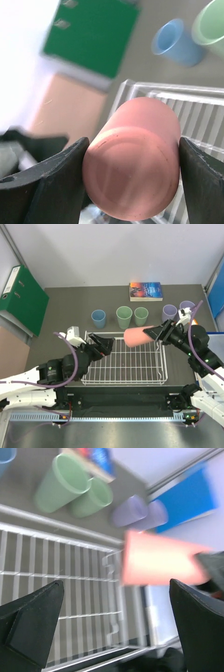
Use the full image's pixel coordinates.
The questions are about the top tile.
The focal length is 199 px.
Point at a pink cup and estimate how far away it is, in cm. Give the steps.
Location: (139, 143)
Edges: (83, 156), (178, 160)
Size in pixels = sqrt((178 - 83)^2 + (160 - 156)^2) = 95 px
True size: about 5.7 cm
Distance from the camera = focal length * true size / size in pixels = 199 * 5.7 / 95 = 11.9 cm
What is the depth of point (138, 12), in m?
0.806
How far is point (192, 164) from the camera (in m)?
0.109
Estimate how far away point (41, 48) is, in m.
0.672
